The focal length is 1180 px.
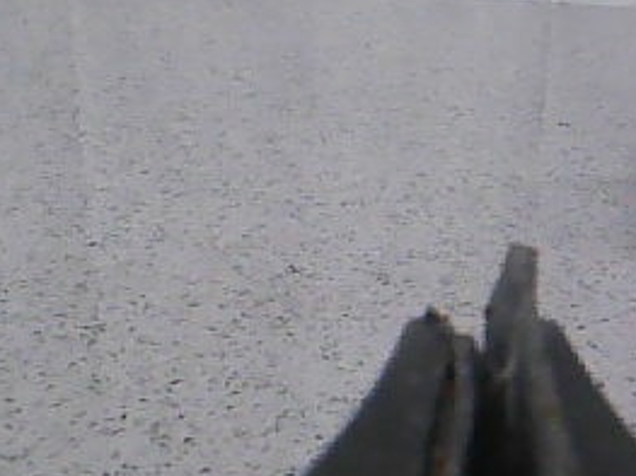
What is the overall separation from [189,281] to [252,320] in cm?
3.2

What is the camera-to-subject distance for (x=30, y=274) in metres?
0.385

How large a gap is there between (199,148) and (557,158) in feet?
0.482

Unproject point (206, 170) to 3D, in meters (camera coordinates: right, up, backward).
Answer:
(-0.042, 0.026, -0.469)

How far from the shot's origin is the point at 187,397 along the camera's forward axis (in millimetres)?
319

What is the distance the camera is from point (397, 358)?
11.4 centimetres

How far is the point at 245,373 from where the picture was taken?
12.99 inches

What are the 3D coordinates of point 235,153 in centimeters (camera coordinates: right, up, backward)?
(-3.3, 3.4, -48.7)

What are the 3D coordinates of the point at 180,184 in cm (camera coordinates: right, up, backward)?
(-5.0, 2.0, -45.3)

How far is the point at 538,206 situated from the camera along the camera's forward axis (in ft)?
1.437

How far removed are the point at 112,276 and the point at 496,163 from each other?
172mm

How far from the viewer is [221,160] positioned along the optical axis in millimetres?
478

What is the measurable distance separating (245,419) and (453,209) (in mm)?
155

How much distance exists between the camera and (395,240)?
409 millimetres

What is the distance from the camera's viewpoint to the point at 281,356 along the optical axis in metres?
0.338

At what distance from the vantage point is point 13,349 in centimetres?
34.3

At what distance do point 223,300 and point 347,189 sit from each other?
10.0 centimetres
